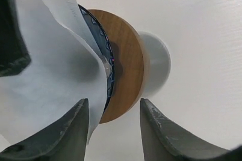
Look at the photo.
> sideways offset the dripper at (127, 67) vs gripper
Give it in inches.
right 0.4 inches
> Question for the scene: gripper goes 0.82 inches ahead in its facing direction — is the dripper at (127, 67) still beyond it?
[1] Yes
[2] No
1
